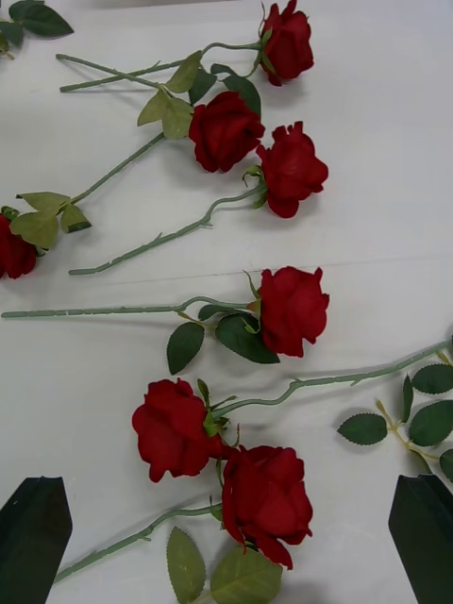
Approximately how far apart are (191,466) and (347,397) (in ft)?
0.54

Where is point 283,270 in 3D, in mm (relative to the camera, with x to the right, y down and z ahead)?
(59, -31, 352)

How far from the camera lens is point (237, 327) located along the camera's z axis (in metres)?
0.36

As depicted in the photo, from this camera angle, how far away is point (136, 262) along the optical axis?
413 mm

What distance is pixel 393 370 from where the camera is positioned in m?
0.36

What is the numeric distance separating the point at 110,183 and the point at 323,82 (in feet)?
1.03

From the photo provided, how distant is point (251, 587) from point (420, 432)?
19.7 centimetres

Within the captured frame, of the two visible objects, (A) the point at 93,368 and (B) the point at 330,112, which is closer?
(A) the point at 93,368

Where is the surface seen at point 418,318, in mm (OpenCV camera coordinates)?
(203, 16, 381)

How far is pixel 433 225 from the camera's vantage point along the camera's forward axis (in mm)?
417

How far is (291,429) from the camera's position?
349 millimetres

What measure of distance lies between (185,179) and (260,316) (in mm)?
209

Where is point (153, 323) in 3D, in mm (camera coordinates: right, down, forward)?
(-71, 21, 388)

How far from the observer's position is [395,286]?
393 mm

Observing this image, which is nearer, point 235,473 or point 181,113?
point 235,473

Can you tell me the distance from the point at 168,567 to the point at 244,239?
0.32 m

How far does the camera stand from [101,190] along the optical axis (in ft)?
1.47

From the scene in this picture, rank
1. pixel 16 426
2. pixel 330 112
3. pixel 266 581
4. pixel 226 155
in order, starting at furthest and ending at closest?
pixel 330 112 > pixel 226 155 > pixel 16 426 > pixel 266 581

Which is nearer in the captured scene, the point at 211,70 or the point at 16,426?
the point at 16,426

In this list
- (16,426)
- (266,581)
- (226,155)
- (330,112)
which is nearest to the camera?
(266,581)

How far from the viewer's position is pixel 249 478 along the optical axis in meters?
0.29

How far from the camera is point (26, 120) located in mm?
492

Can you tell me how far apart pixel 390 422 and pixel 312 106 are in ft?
1.30
